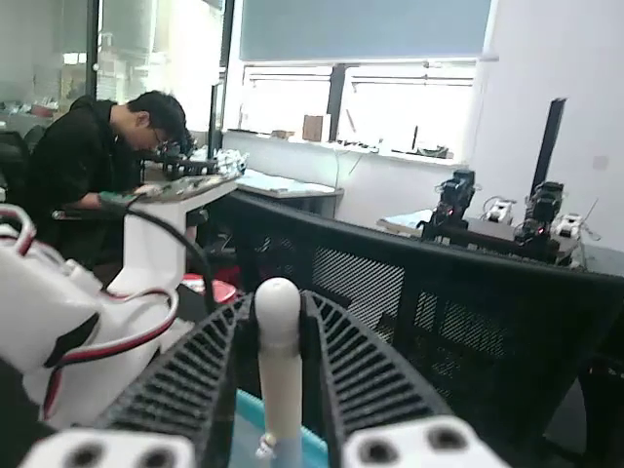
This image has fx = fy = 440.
**Question:** Estimate depth: pixel [406, 92]. Use feet. Leave out the unit.
**Answer:** 8.1

**Question:** Determine whether pixel [334, 71] is located at a distance greater than 5 feet from the camera. Write 1 for yes and 0 for no.
**Answer:** 1

**Question:** What distance separates pixel [334, 71] from pixel [353, 304] (feet)? Leave out the unit.
**Answer:** 8.1

**Question:** Estimate the distance that separates pixel [414, 272] and pixel [406, 92]. Use feet. Leave out the unit.
**Answer:** 7.2

**Question:** Is distance camera to pixel [507, 158] smaller than 4 feet? Write 1 for yes and 0 for no.
**Answer:** 0

**Question:** From where this photo was taken, how far away is pixel [414, 272] (feet)? Leave out the unit.
**Answer:** 1.6

**Question:** Say the depth of pixel [343, 35]. Use feet. Leave out the unit.
**Answer:** 8.6

